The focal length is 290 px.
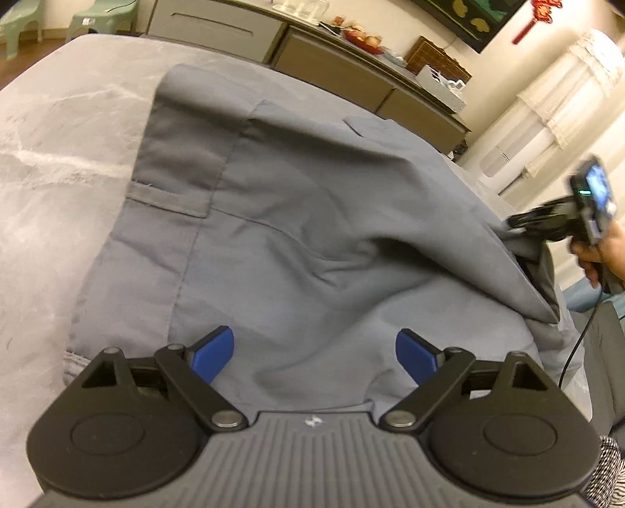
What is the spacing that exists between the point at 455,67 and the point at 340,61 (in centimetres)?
83.4

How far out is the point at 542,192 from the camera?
161.1 cm

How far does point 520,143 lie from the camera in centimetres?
144.8

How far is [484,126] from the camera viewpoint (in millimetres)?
1753

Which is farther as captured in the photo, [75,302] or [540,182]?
[540,182]

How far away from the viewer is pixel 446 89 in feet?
3.894

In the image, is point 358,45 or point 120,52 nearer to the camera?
point 120,52

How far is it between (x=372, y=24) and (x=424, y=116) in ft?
1.988

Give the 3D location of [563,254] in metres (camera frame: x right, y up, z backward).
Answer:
(1.765, 0.084, -1.526)

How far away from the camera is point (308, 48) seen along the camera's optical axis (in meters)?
0.999

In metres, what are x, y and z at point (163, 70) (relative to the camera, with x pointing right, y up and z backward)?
(-0.180, 0.230, -0.251)

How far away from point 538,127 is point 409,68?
929 mm

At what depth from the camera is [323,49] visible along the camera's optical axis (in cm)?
100.7

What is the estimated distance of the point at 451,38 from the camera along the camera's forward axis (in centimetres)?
118.5

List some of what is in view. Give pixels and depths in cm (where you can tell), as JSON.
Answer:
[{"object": "long low cabinet", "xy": [351, 74], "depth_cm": 112.2}, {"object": "pale marbled tabletop", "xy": [58, 129]}]

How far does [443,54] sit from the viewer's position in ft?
4.121

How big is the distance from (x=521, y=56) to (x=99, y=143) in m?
2.275

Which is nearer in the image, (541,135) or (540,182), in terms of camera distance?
(541,135)
